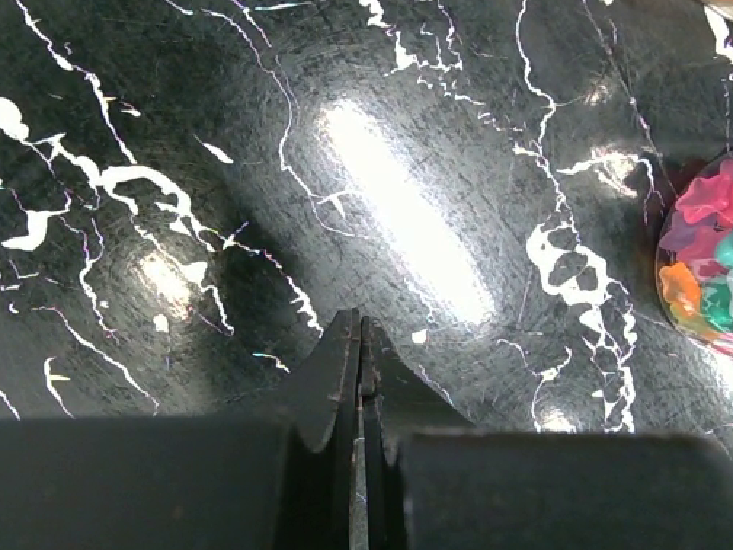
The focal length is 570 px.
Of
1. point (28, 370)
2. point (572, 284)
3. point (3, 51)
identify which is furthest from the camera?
point (572, 284)

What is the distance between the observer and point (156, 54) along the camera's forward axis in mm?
168

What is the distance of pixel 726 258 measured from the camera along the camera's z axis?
0.626ft

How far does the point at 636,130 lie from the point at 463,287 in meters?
0.09

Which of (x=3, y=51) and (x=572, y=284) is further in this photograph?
(x=572, y=284)

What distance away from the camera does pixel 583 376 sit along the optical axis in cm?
23.0

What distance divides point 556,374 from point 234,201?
0.14m

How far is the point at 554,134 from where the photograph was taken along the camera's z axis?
0.657ft

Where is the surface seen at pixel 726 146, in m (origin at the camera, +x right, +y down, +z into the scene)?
(0.140, -0.050, 0.216)

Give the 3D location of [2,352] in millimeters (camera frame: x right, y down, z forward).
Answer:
(-117, 25, 181)

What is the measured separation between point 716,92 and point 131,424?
0.792ft

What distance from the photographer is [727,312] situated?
0.19 m

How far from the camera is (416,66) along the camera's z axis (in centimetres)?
18.4

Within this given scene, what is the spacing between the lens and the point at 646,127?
0.679 feet

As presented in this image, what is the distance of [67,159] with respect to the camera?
0.560 feet

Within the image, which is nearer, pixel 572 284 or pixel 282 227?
pixel 282 227

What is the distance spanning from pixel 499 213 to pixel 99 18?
14.3cm

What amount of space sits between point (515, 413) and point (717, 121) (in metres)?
0.14

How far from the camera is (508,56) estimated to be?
7.47 inches

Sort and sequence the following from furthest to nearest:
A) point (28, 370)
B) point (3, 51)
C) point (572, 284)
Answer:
1. point (572, 284)
2. point (28, 370)
3. point (3, 51)

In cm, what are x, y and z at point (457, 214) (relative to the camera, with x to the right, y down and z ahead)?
(3.2, -2.1, 20.1)

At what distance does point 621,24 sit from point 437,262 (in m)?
0.11

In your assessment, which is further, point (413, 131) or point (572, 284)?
point (572, 284)
